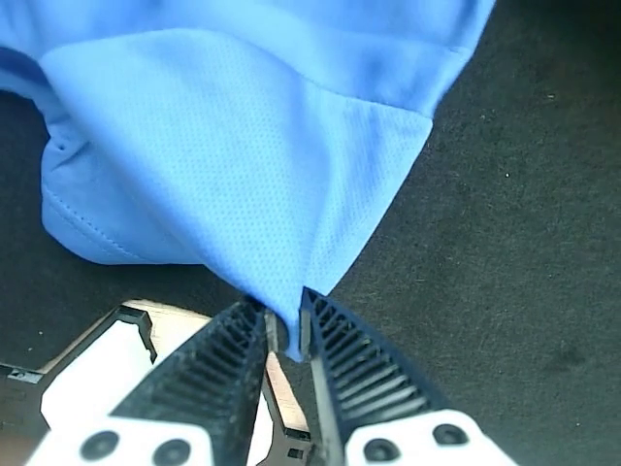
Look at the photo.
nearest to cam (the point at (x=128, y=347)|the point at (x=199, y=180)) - The point at (x=199, y=180).
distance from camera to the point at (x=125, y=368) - 7.7in.
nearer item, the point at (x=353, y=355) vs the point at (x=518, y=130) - The point at (x=353, y=355).
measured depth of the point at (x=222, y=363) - 3.9in.
